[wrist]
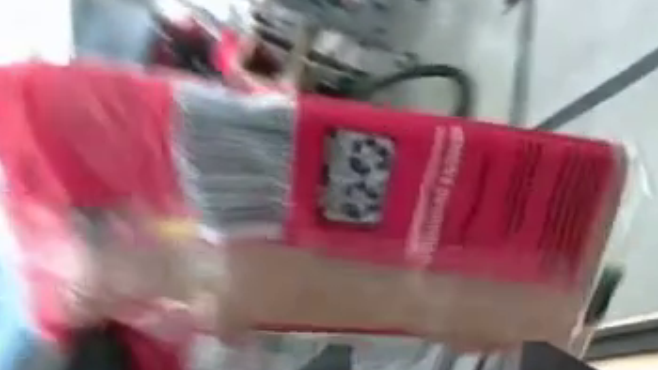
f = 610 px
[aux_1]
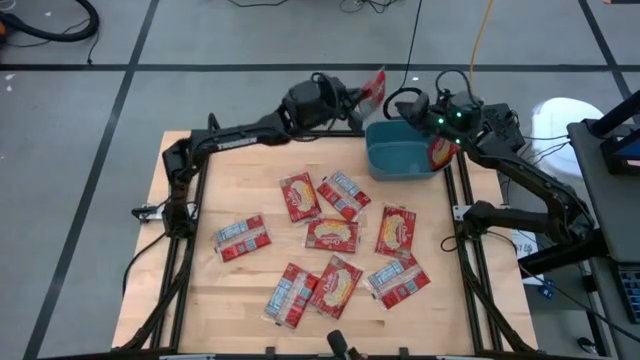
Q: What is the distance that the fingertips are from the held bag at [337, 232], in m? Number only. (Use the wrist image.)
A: 0.050
